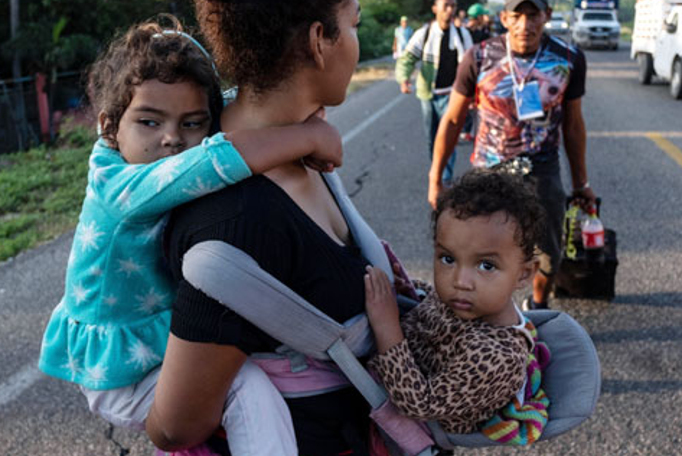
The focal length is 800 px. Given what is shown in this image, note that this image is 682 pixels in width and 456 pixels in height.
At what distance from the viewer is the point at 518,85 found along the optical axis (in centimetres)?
420

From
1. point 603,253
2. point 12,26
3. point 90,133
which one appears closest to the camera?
point 603,253

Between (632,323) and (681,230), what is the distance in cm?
217

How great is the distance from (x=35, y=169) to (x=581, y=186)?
27.5 ft

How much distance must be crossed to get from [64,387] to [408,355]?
3.00 meters

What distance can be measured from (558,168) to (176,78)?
315 cm

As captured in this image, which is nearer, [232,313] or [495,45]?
[232,313]

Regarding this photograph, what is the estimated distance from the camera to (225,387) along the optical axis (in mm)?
1390

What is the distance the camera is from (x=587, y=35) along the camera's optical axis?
3576cm

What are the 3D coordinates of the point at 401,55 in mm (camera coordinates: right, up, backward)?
(703, 2005, -9375)

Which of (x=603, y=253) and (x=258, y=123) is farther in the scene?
(x=603, y=253)

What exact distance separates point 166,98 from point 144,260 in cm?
37

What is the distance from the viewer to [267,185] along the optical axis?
138 centimetres

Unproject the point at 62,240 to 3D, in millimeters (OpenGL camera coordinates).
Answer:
(-2390, -105, -6838)

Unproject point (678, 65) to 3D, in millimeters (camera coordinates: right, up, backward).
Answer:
(6471, 3114, -15617)

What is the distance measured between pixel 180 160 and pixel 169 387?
1.29ft

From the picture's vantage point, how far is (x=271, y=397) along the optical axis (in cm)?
143

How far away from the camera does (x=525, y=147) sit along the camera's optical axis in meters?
4.28

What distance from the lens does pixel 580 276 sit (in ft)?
16.3

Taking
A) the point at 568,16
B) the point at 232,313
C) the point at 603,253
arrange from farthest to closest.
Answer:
the point at 568,16 → the point at 603,253 → the point at 232,313

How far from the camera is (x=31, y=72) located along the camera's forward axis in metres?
30.6

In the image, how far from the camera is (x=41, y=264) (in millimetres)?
6083
